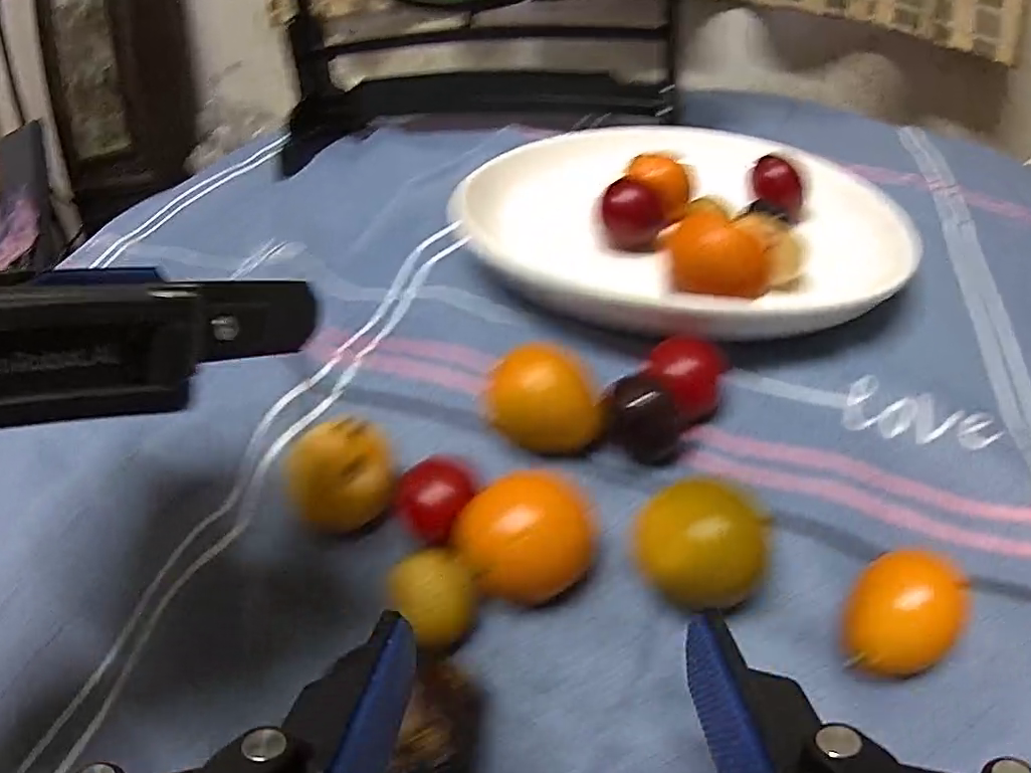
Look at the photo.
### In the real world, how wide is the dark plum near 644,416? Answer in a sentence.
It measures about 2.6 centimetres.

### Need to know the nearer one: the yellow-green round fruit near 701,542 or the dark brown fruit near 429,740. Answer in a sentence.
The dark brown fruit is closer to the camera.

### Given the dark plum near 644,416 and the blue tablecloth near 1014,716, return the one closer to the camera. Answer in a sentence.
The blue tablecloth is the nearer one.

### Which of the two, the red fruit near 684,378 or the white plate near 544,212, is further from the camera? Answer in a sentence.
The white plate is the farther one.

